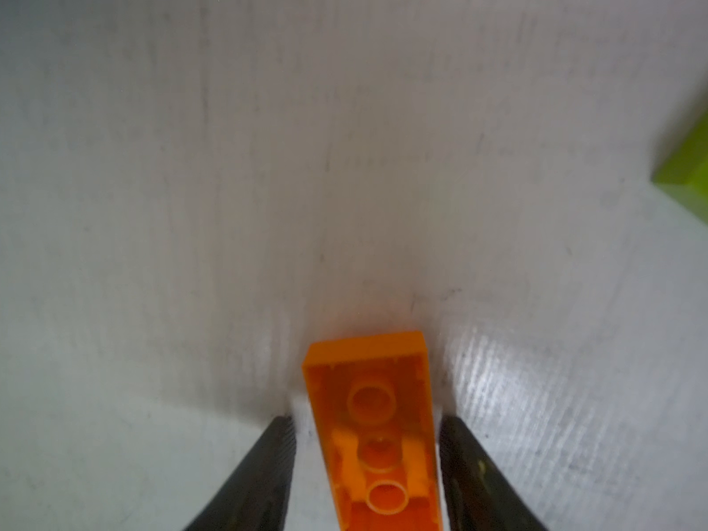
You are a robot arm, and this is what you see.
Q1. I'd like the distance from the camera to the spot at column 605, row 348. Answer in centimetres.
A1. 8 centimetres

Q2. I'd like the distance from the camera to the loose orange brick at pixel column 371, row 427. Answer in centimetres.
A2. 8 centimetres

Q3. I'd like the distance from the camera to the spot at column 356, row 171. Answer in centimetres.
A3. 7 centimetres

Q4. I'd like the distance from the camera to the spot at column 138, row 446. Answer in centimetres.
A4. 11 centimetres

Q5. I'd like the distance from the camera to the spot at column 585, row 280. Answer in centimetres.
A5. 8 centimetres

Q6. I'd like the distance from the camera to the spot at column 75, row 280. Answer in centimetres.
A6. 9 centimetres

